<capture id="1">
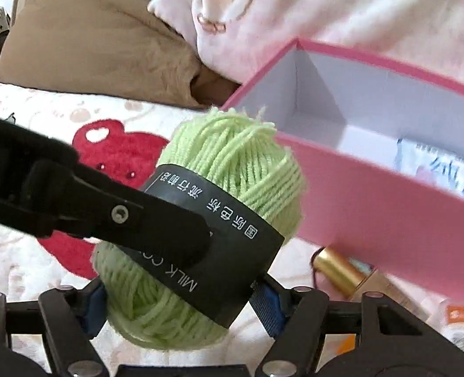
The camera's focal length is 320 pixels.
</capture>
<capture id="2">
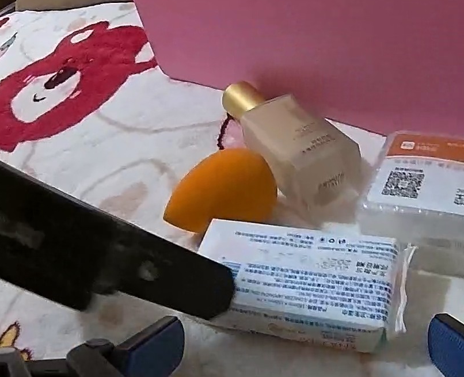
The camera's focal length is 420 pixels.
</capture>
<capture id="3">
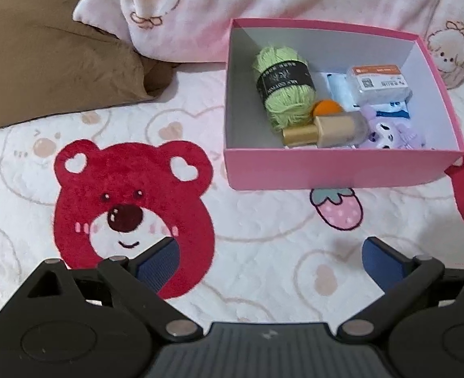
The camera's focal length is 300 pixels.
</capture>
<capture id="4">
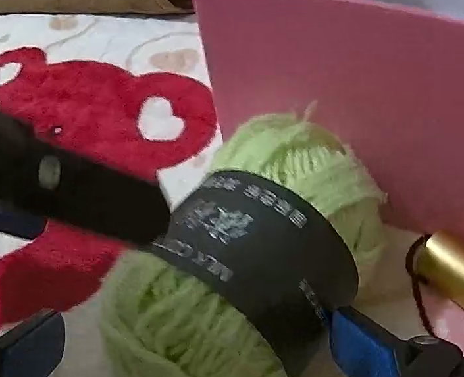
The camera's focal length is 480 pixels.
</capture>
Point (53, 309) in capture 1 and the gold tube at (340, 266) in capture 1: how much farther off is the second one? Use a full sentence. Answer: The additional distance from the camera to the gold tube at (340, 266) in capture 1, beyond point (53, 309) in capture 1, is 181 mm.
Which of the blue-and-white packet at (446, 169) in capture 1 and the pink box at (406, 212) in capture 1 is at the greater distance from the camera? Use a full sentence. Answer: Between the blue-and-white packet at (446, 169) in capture 1 and the pink box at (406, 212) in capture 1, the more distant from the lens is the blue-and-white packet.
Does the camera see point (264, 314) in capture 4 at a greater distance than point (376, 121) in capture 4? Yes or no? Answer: no
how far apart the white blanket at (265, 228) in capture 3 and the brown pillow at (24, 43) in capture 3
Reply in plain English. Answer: Straight-line distance, the white blanket at (265, 228) in capture 3 to the brown pillow at (24, 43) in capture 3: 458 mm.
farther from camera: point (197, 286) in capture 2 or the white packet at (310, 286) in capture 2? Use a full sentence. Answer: Comparing how far point (197, 286) in capture 2 and the white packet at (310, 286) in capture 2 are from the camera, the farther is the white packet at (310, 286) in capture 2.
